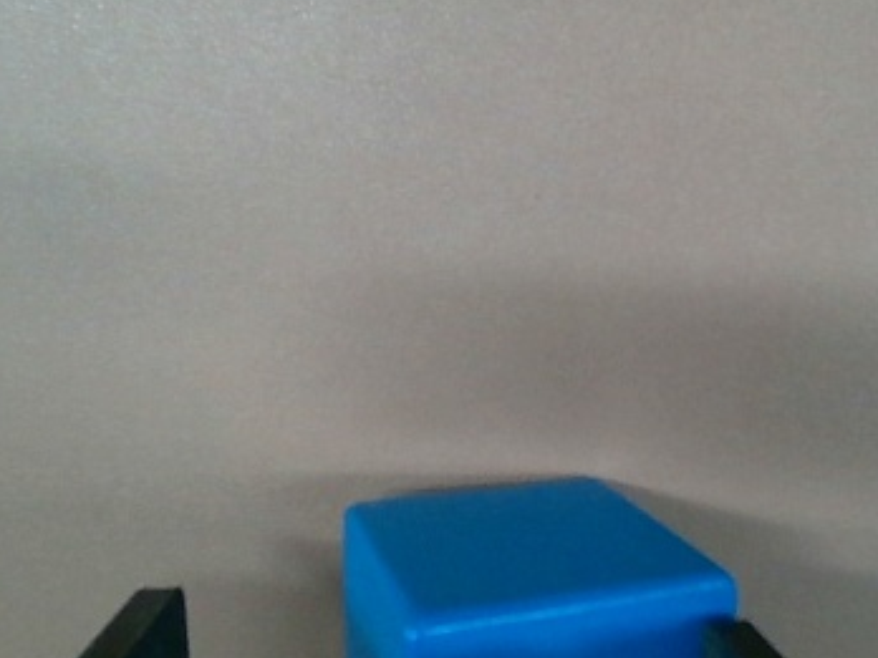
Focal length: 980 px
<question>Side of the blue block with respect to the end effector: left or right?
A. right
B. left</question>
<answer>A</answer>
